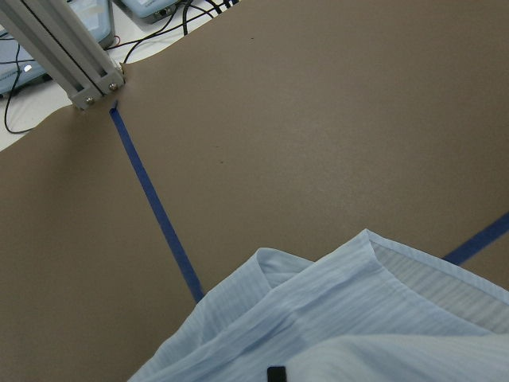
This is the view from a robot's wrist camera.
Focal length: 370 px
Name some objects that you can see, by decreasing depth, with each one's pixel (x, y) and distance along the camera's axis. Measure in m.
blue tape strip: [182, 260], 0.311 m
light blue striped cloth: [278, 308], 0.259 m
blue tape strip: [465, 249], 0.252 m

